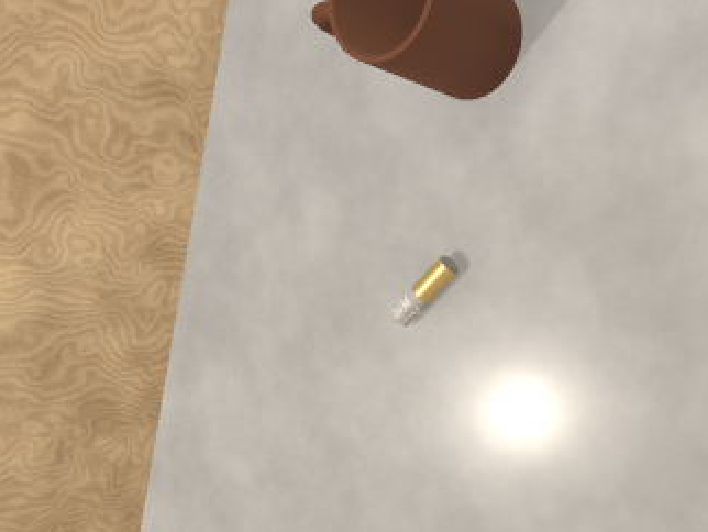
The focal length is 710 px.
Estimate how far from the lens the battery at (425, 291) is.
roughly 42.2 cm
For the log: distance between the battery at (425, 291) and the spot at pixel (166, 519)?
roughly 34.0 cm
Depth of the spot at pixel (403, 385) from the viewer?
roughly 44.9 cm
